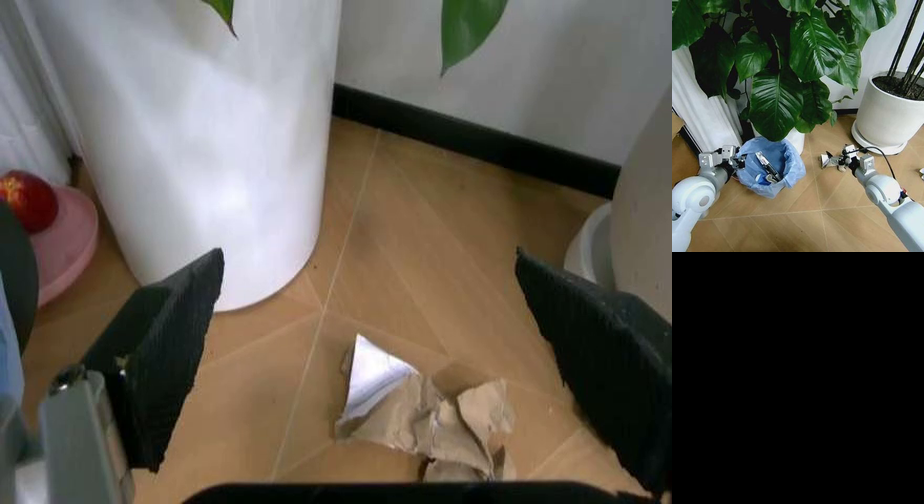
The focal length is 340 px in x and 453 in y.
Please compute the straight-line distance between the spot at pixel (149,252) and the tall white pot near (210,138).
[A] 34 centimetres
[B] 18 centimetres
[C] 64 centimetres
-> [B] 18 centimetres
Find the depth of the spot at pixel (83,310).
[A] 203 centimetres
[B] 49 centimetres
[C] 99 centimetres
[D] 24 centimetres
-> [B] 49 centimetres
Distance to the spot at pixel (68,237) exceeds distance to the spot at pixel (162,117) by how much?
[A] 13 centimetres
[B] 21 centimetres
[C] 35 centimetres
-> [B] 21 centimetres
How far back from the lens is the tall white pot near (210,138)?
[A] 148 centimetres
[B] 308 centimetres
[C] 34 centimetres
[D] 71 centimetres
-> [C] 34 centimetres
Work out how far the spot at pixel (250,196) is from the camera's viewpoint.
[A] 21 centimetres
[B] 40 centimetres
-> [B] 40 centimetres
Camera distance of the spot at pixel (149,252)?
[A] 199 centimetres
[B] 44 centimetres
[C] 94 centimetres
[D] 21 centimetres
-> [B] 44 centimetres
